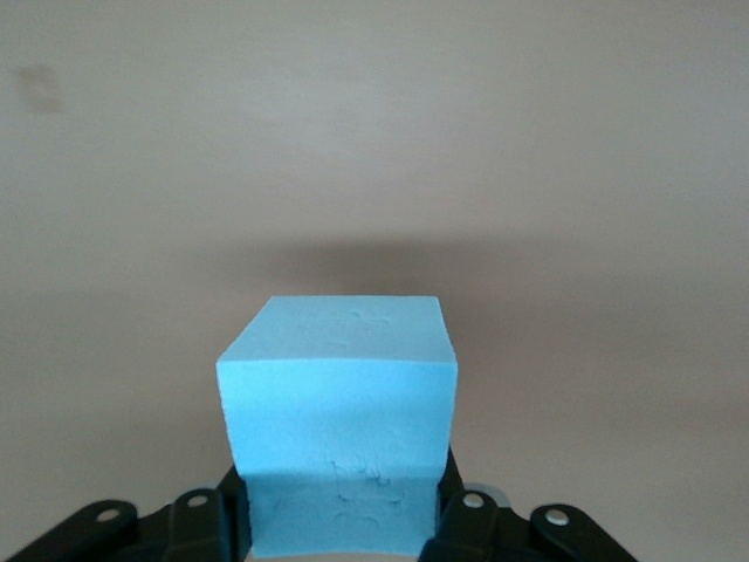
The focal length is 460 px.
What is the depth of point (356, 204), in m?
0.33
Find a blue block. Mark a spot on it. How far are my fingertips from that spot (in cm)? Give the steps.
Where the fingertips would meet: pixel (349, 457), depth ≈ 16.4 cm
Blue block: pixel (336, 385), depth ≈ 11.7 cm
Forward = object depth − fingertip depth = 11.7 − 16.4 = -4.7 cm
Right of the fingertips ≈ 0.0 cm
Down from the fingertips ≈ -3.6 cm
Straight-line distance = √(forward² + right² + down²) = √((-4.7)² + 0.0² + (-3.6)²) = 5.9 cm
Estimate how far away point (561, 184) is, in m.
0.33
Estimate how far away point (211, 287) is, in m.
0.33
